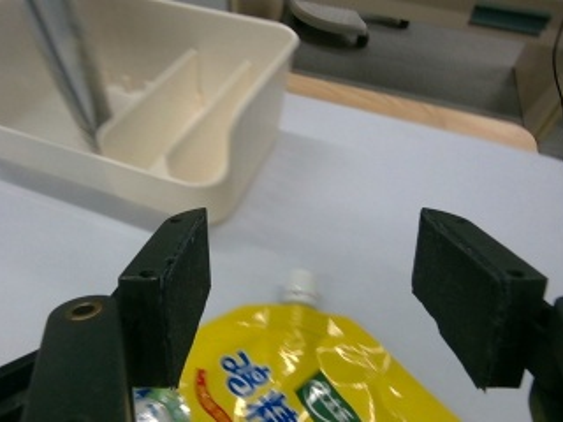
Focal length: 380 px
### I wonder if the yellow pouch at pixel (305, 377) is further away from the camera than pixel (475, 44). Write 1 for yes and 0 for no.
0

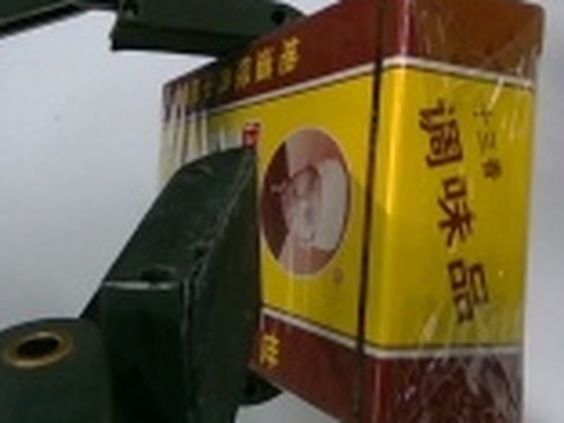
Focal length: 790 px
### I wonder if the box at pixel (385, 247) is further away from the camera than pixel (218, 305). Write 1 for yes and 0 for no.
1

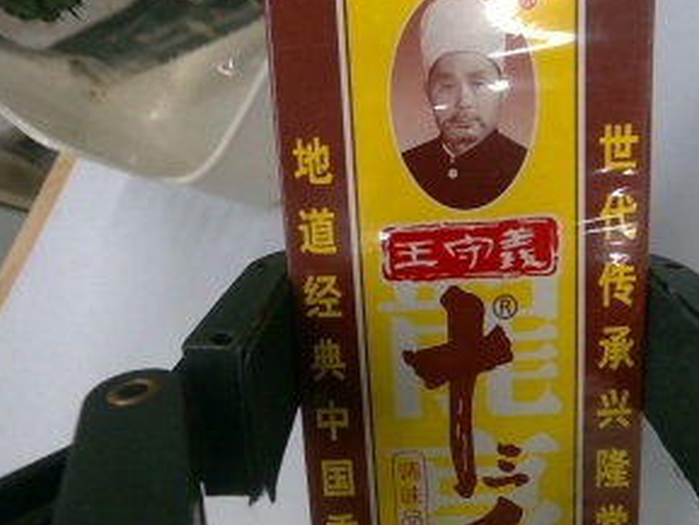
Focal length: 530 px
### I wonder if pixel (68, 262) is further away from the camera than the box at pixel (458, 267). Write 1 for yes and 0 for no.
1

